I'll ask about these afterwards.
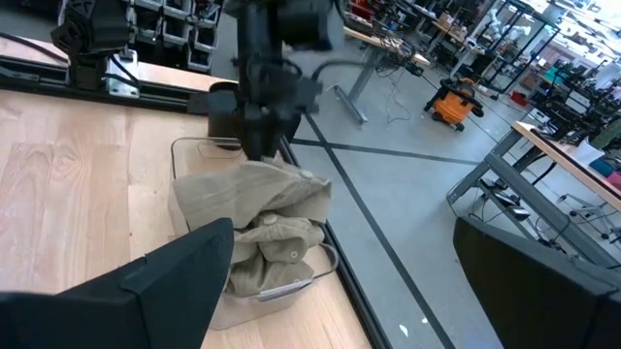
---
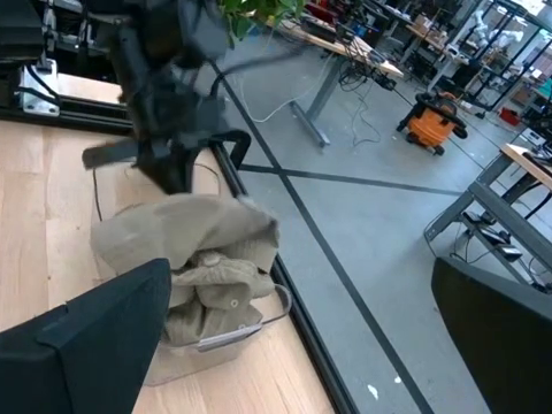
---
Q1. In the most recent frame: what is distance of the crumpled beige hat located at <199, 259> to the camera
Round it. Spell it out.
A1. thirty-six centimetres

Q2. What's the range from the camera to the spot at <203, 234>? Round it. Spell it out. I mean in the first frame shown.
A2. nine centimetres

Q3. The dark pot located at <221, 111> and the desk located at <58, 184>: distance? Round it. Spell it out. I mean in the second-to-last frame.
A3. twenty-eight centimetres

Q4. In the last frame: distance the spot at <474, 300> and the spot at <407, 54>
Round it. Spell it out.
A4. six hundred six centimetres

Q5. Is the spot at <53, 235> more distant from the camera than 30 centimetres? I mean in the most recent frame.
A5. yes

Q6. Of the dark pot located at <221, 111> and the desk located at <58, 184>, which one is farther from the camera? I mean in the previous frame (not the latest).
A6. the desk

